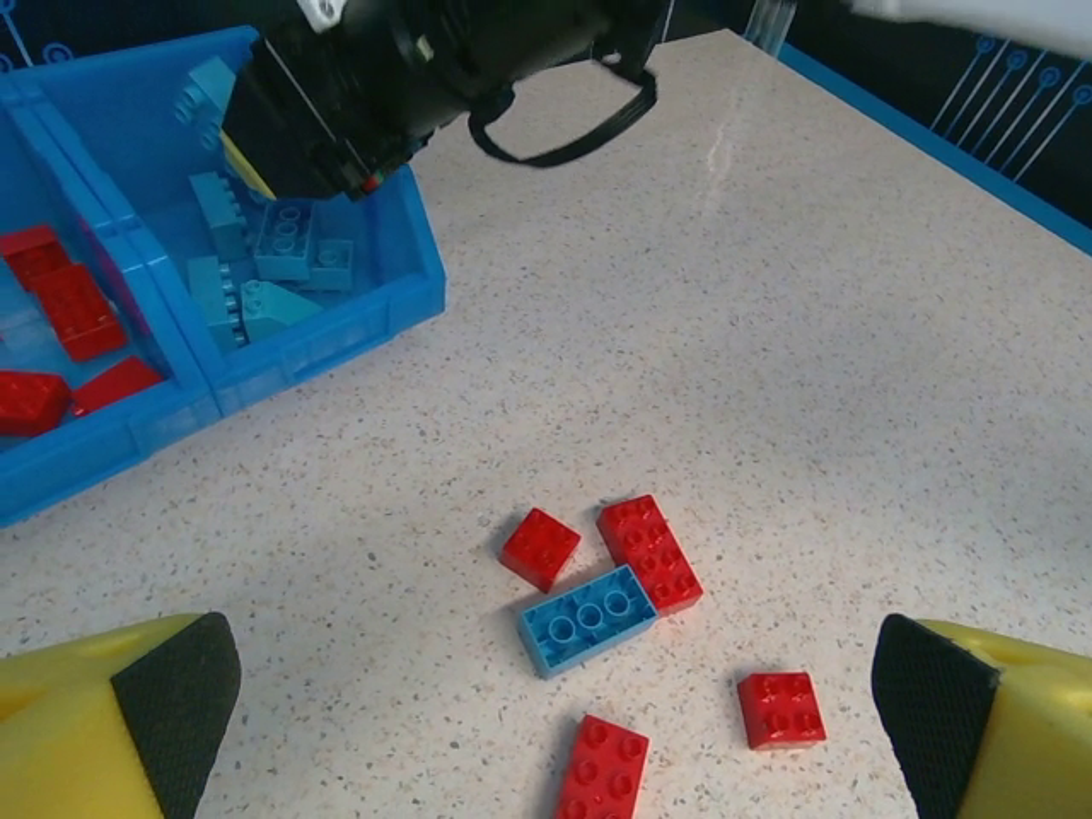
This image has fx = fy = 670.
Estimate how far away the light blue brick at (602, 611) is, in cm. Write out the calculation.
Physical span ≈ 6.8 cm
Edge pixels: (528, 649), (644, 591)
Apparent span = √((644 - 528)² + (649 - 591)²) = 130 px
Distance from the camera = focal length · physical span / apparent span = 670 · 6.8 / 130 = 35.0 cm
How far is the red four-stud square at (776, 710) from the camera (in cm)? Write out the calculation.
Physical span ≈ 3.6 cm
Edge pixels: (745, 717), (817, 703)
Apparent span = √((817 - 745)² + (717 - 703)²) = 73 px
Distance from the camera = focal length · physical span / apparent span = 670 · 3.6 / 73 = 33.0 cm
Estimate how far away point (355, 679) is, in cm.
31.9
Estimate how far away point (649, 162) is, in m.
0.630
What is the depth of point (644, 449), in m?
0.425
